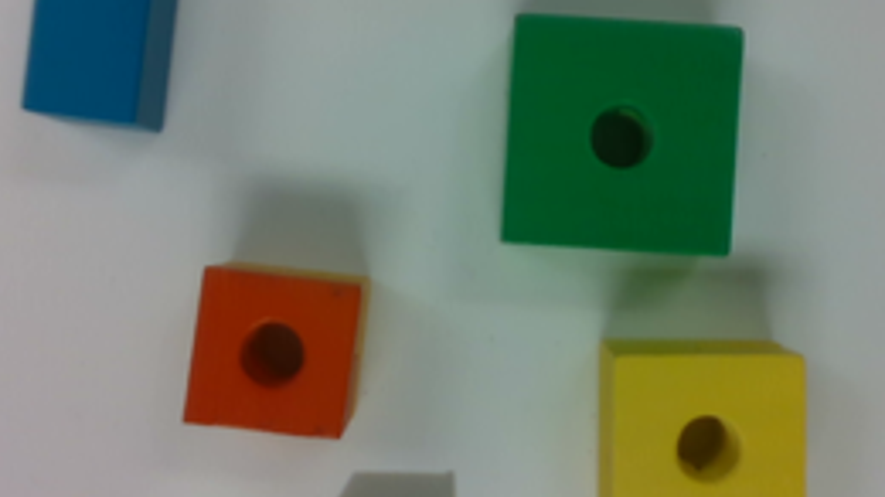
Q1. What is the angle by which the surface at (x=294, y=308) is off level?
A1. 1 degree

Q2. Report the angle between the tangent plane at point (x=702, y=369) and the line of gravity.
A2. 89 degrees

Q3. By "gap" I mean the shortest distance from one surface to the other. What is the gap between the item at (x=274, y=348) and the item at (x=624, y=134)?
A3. 37 mm

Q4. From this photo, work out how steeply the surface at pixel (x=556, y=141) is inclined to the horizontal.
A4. 1 degree

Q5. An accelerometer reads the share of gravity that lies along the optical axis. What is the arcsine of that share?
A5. 88 degrees

